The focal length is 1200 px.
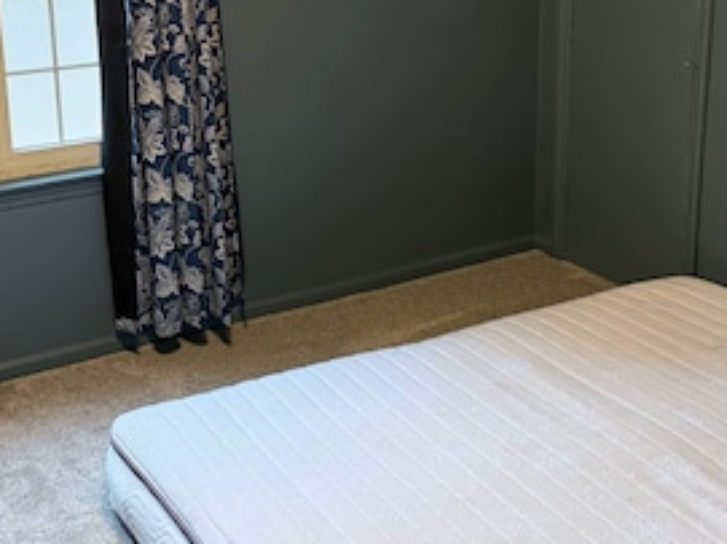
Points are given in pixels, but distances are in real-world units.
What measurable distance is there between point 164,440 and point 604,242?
219 cm

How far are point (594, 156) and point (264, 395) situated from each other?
1.91 meters

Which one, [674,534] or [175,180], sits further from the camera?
[175,180]

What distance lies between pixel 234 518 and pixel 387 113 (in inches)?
81.3

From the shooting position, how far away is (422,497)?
267 centimetres

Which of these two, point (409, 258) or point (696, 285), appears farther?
point (409, 258)

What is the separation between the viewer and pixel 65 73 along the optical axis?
3.76 meters

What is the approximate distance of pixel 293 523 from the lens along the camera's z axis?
101 inches

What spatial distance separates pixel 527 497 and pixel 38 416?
1.62 metres

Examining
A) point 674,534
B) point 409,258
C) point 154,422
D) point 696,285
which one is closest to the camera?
point 674,534

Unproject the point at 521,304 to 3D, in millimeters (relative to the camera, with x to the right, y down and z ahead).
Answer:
(568, 110, 4370)

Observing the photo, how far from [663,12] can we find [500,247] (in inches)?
46.9

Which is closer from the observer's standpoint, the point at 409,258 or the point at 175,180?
the point at 175,180

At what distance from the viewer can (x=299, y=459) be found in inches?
111

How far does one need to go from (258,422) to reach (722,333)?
1345 millimetres

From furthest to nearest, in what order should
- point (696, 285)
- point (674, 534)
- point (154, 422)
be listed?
point (696, 285) → point (154, 422) → point (674, 534)

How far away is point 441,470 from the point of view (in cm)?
277

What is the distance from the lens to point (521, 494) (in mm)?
2666

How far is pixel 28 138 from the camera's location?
376 cm

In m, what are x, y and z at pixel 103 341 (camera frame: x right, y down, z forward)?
(-0.85, 0.22, 3.95)

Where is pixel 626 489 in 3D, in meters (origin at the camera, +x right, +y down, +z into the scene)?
(0.57, 0.47, 2.68)

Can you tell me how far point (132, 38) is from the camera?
3.55m

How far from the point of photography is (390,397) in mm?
3082
